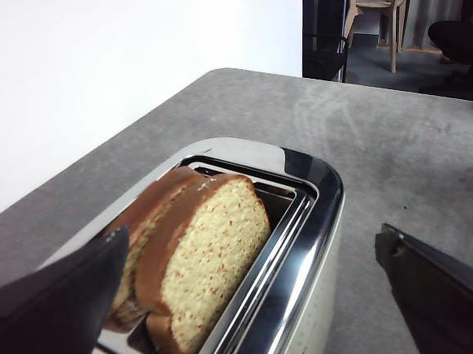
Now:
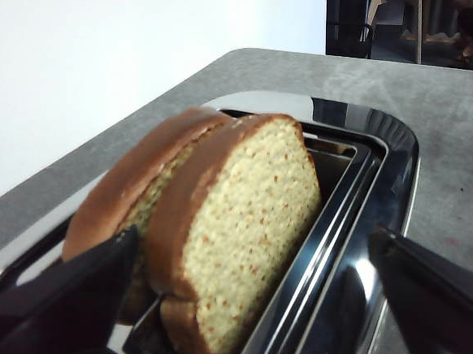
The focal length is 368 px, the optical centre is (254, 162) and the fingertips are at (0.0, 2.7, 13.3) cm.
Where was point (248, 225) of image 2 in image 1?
[209, 259]
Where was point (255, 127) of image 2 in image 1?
[214, 189]
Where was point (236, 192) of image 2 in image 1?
[200, 237]
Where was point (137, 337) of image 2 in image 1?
[131, 340]
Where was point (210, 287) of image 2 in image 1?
[180, 305]
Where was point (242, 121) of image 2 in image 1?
[206, 184]
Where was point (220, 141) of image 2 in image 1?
[189, 202]
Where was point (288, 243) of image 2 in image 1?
[242, 268]
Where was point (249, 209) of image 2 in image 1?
[210, 248]
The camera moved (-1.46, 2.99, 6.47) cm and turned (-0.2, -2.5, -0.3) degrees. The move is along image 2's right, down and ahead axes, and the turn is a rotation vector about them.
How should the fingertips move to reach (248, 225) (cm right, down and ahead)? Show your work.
In image 1: (209, 259)
Lens distortion: small
Corrected for the turn = (209, 259) rotated by (0.2, 2.5, 0.3) degrees = (225, 257)
Disparity in y = 257 - 225 = 32 px
Pixels from centre = 257 - 162 = 95 px
Depth = (focal length · move down - pixels from centre · move ahead) / disparity = (368 · 2.99 - 95 · 6.47) / 32 = (1100.32 - 614.65) / 32 = 485.67 / 32 = 15.2 cm
Right of the camera = (x - centre x) · depth / focal length = (248 - 254) · 15.2 / 368 = -0.2 cm
Down from the camera = (y - centre y) · depth / focal length = (225 - 162) · 15.2 / 368 = 2.6 cm
From the fingertips = (right, down, depth) - fingertips = (-0.2, 2.6, 15.2) - (0.0, 2.7, 13.3) = (-0.2, -0.1, 1.9) cm
Would closing now pinch that exact spot? no
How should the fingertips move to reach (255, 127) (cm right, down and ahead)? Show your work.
In image 1: (214, 189)
Lens distortion: small
Corrected for the turn = (214, 189) rotated by (0.2, 2.5, 0.3) degrees = (230, 187)
Disparity in y = 187 - 127 = 60 px
Pixels from centre = 187 - 162 = 25 px
Depth = (focal length · move down - pixels from centre · move ahead) / disparity = (368 · 2.99 - 25 · 6.47) / 60 = (1100.32 - 161.75) / 60 = 938.57 / 60 = 15.6 cm
Right of the camera = (x - centre x) · depth / focal length = (255 - 254) · 15.6 / 368 = 0.0 cm
Down from the camera = (y - centre y) · depth / focal length = (127 - 162) · 15.6 / 368 = -1.5 cm
From the fingertips = (right, down, depth) - fingertips = (0.0, -1.5, 15.6) - (0.0, 2.7, 13.3) = (0.0, -4.2, 2.3) cm
Would closing now pinch that exact spot? no
